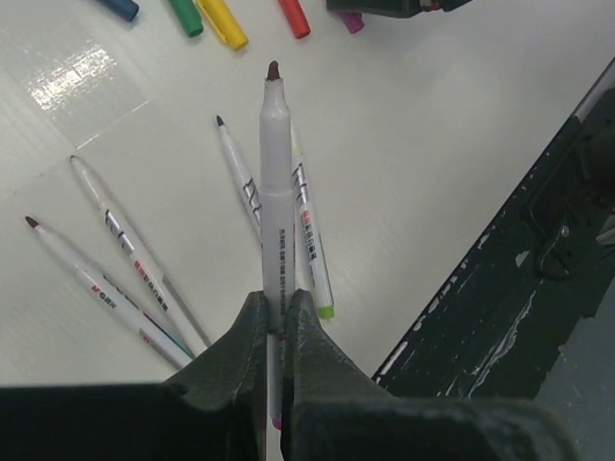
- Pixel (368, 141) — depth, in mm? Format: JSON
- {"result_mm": 310}
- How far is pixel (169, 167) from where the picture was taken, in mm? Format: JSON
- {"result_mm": 250}
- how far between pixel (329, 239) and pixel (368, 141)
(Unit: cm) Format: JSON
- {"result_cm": 7.6}
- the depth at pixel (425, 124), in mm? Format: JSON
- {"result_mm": 335}
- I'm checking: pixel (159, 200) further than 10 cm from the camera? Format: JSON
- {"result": true}
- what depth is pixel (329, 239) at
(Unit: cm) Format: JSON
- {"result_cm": 28.7}
